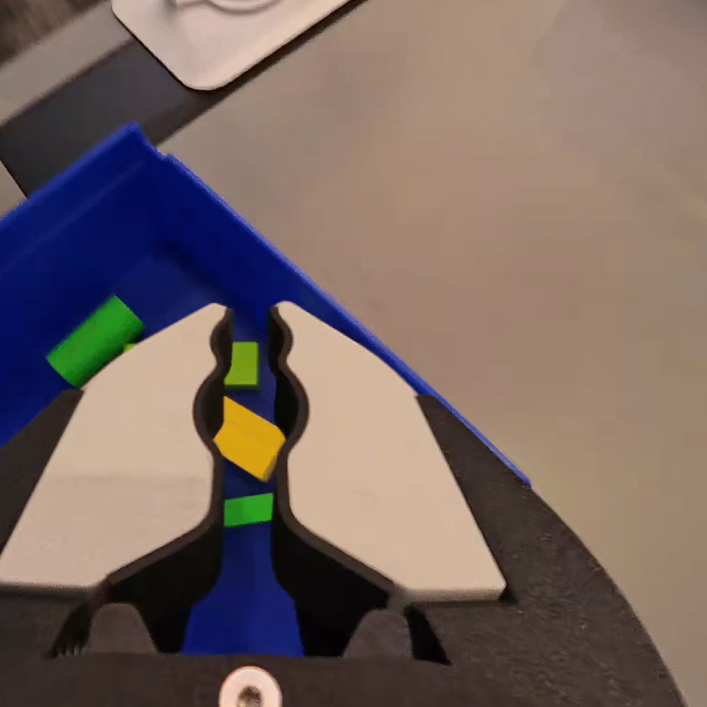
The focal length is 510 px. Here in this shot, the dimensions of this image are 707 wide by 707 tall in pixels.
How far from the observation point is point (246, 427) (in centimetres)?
29.5

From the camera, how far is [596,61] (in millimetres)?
435

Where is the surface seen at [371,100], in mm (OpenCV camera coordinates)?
(7, -204, 416)

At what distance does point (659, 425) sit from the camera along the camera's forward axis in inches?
13.69

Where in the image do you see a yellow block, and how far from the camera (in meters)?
(248, 441), 0.293 meters

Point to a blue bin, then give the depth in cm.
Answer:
(15, 325), 29.9 cm

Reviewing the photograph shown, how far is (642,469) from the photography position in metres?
0.34

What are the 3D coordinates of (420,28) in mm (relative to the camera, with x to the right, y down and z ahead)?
(48, -273, 441)

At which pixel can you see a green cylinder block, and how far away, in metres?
(95, 339), 0.307 metres

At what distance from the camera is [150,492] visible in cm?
7.1

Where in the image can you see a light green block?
(243, 364)

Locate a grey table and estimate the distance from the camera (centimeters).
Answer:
(538, 259), 37.8 centimeters

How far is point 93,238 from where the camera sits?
30.5 centimetres

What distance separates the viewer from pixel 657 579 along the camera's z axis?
32.0 centimetres

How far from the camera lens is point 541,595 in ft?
0.23
